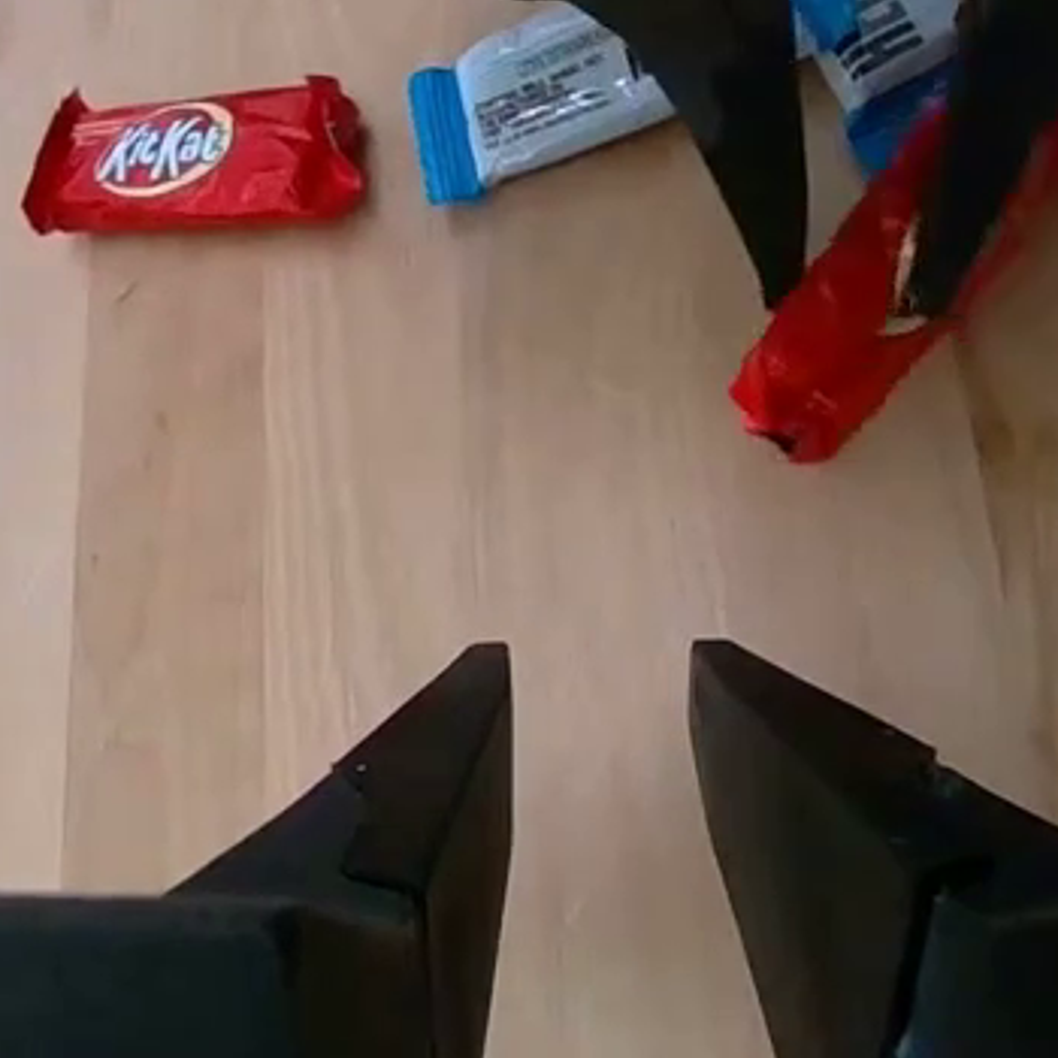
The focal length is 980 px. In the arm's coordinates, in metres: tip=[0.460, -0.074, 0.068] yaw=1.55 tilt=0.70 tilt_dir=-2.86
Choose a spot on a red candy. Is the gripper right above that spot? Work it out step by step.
Red candy: at (878, 291)
Spot straight below the gripper: (662, 753)
Gap right in the picture ≈ 0.043 m
Gap up in the picture ≈ 0.071 m
Picture right, in the arm's axes = (cos(yaw), sin(yaw)) = (cos(1.55), sin(1.55)) = (0.021, 1.000)
Picture up, in the arm's axes = (-sin(yaw), cos(yaw)) = (-1.000, 0.021)
Move = gap right * picture right + gap up * picture up = 0.043 * (0.021, 1.000) + 0.071 * (-1.000, 0.021) = (-0.070, 0.044) m
New position = tip + move = (0.460, -0.074) + (-0.070, 0.044) = (0.390, -0.030) m
Distance to move = sqrt((-0.070)^2 + 0.044^2) = 0.083 m
Lined up (within 0.02 m)? 0.083 >= 0.02, so no
